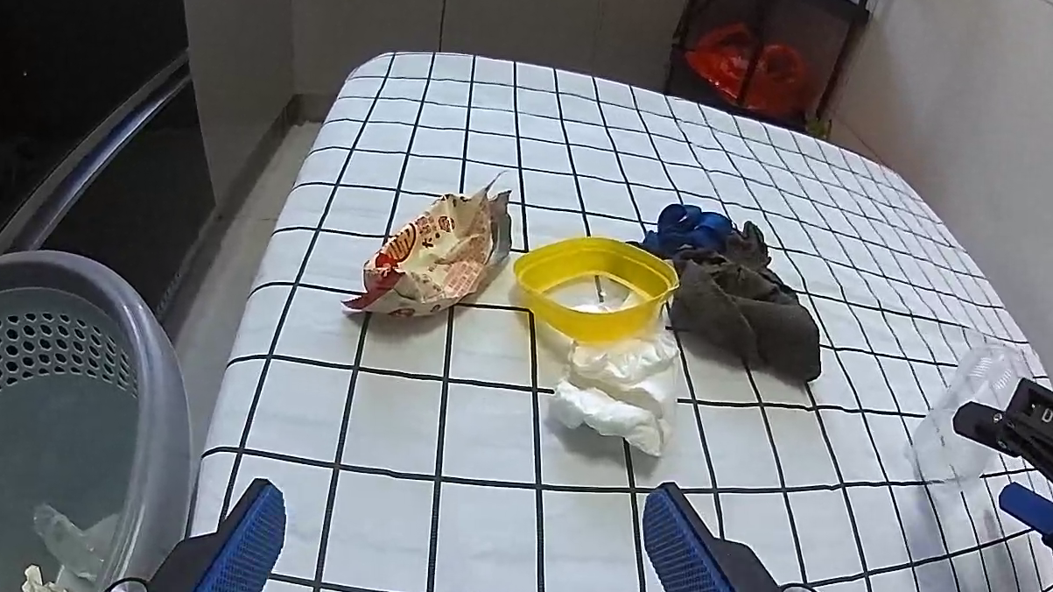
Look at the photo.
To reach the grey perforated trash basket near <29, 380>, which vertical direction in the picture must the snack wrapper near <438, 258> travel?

down

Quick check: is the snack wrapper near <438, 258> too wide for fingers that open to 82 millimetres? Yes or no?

No.

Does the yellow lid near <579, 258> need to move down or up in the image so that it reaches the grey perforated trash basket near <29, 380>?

down

